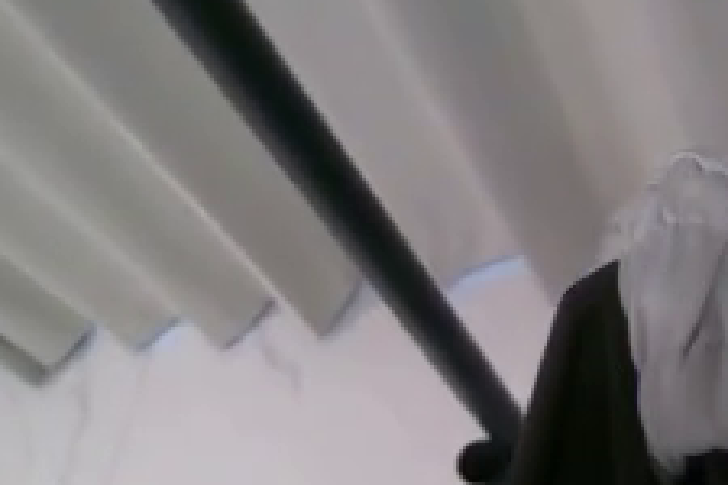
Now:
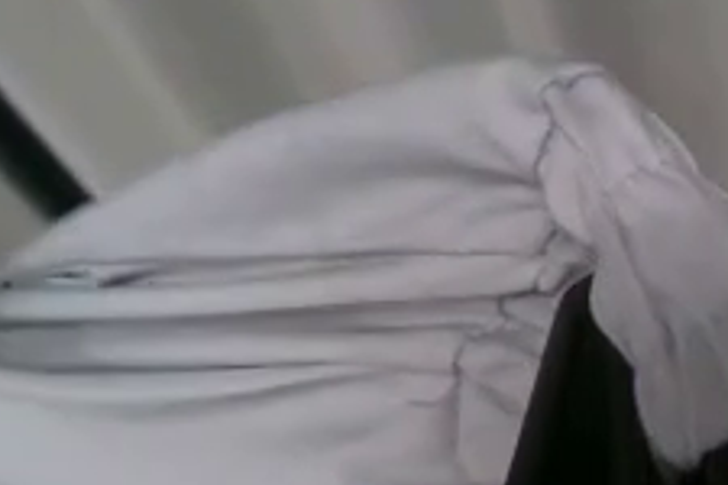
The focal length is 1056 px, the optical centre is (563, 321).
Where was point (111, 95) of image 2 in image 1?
[355, 50]
